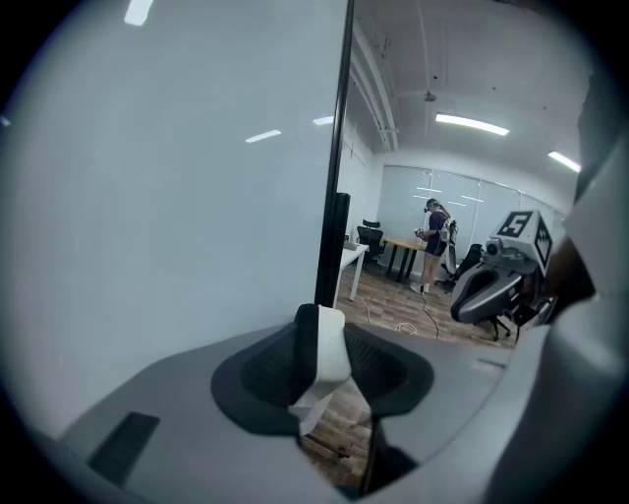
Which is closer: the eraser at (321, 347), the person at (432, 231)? the eraser
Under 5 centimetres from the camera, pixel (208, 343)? no
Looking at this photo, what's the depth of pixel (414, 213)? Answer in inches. 116.0 inches
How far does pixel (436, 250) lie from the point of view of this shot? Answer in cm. 214.6 centimetres
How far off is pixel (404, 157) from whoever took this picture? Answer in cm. 277.2 centimetres
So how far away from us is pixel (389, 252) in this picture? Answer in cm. 319.0 centimetres
